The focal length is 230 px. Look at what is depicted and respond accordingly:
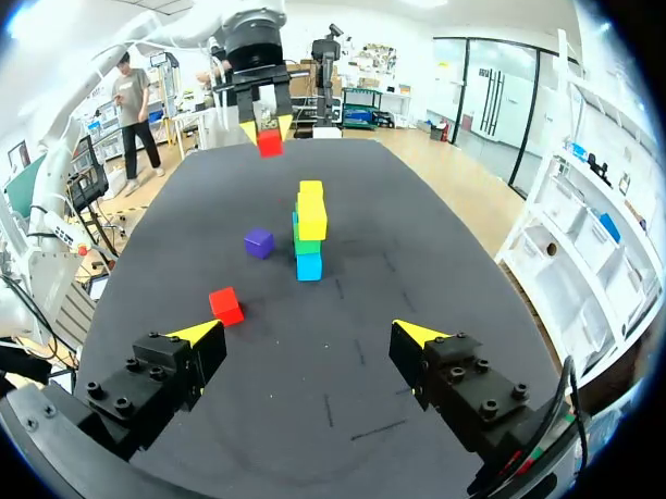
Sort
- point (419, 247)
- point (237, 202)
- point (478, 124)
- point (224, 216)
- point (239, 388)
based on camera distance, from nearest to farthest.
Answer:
point (239, 388) → point (419, 247) → point (224, 216) → point (237, 202) → point (478, 124)

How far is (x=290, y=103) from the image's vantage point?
0.254 m

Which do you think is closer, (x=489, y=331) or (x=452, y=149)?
(x=489, y=331)

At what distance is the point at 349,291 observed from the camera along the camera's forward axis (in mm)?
290

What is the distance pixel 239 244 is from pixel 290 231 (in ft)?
0.276

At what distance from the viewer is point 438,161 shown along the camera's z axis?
291.2 cm

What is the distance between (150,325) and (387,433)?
302 millimetres

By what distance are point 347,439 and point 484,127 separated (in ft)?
15.175

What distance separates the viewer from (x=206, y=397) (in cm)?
17.1

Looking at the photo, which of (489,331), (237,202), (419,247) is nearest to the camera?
(489,331)

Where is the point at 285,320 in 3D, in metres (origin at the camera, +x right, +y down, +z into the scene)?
(-0.054, 0.082, 0.253)

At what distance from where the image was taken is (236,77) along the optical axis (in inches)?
8.77

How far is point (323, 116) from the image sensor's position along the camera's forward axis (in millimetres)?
2362

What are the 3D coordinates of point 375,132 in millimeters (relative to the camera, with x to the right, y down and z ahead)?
(800, -2092, 3694)

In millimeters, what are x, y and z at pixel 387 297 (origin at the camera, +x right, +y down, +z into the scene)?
(71, 62, 288)

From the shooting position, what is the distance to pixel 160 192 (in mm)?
444

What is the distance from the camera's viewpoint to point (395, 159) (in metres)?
0.646

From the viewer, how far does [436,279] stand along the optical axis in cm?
31.3

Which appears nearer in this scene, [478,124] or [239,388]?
[239,388]

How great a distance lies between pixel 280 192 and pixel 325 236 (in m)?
0.164

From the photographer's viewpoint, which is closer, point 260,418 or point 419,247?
point 260,418

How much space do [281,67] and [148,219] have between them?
39.5 cm

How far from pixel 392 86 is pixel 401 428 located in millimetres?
5146
